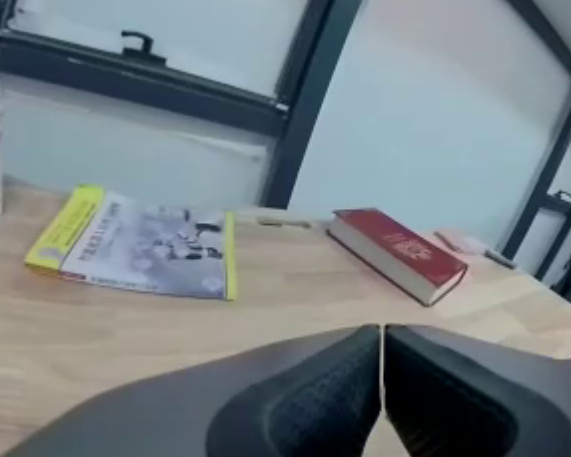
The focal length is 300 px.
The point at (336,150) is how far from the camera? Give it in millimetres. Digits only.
1043
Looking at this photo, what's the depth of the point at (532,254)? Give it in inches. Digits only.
78.9
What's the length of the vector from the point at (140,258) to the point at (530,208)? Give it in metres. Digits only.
2.158
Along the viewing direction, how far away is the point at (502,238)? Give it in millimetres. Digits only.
1698
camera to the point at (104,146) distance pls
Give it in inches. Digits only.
33.3
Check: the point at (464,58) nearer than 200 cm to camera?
Yes
